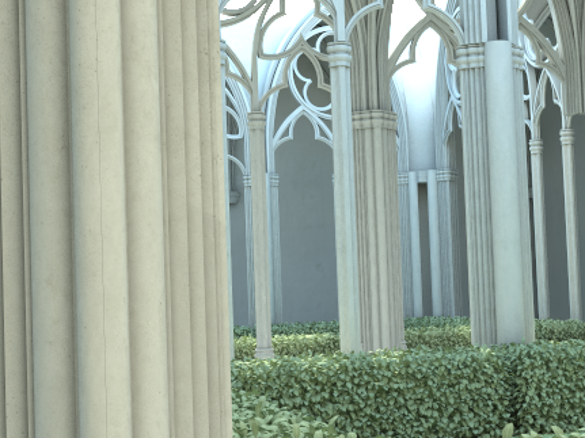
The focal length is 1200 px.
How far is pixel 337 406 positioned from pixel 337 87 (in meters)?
3.29

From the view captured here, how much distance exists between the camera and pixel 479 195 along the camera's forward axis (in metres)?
12.5

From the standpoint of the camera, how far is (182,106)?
3258mm

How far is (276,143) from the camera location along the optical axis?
25526 millimetres

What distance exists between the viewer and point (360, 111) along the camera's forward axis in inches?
669

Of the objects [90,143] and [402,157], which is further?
[402,157]

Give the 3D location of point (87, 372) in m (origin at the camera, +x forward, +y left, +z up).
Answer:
(2.98, 0.49, -0.37)

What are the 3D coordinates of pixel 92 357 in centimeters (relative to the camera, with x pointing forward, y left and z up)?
(298, 48, -34)

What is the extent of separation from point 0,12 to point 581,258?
86.6 feet

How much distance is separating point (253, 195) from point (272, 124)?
895 cm

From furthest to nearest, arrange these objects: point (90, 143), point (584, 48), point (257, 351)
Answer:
point (584, 48), point (257, 351), point (90, 143)

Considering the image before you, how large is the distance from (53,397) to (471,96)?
9938 millimetres

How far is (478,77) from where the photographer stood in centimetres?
1251

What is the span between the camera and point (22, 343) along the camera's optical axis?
3131 millimetres

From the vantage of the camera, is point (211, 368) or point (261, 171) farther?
point (261, 171)

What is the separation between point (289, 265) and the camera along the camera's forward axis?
97.4 ft

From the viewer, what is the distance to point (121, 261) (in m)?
3.02

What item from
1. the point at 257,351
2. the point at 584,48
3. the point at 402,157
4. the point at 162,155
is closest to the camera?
the point at 162,155

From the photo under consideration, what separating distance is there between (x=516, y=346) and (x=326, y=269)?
18.2 m

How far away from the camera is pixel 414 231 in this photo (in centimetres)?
2576

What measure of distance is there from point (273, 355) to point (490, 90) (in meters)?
5.79

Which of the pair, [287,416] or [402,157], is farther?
[402,157]

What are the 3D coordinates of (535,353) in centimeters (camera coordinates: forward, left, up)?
(1137, -233, -129)
